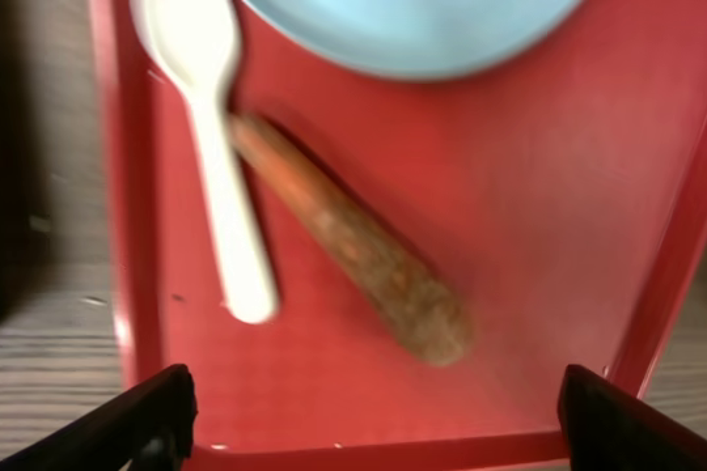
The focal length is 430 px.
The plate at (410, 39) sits 14.3 cm from the gripper's fingertips.
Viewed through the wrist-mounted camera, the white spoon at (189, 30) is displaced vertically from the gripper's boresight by 7.2 cm up.
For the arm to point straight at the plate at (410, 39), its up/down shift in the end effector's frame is 6.8 cm up.
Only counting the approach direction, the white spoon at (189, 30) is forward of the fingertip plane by 10.4 cm.
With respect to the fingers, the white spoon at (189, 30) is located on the left.
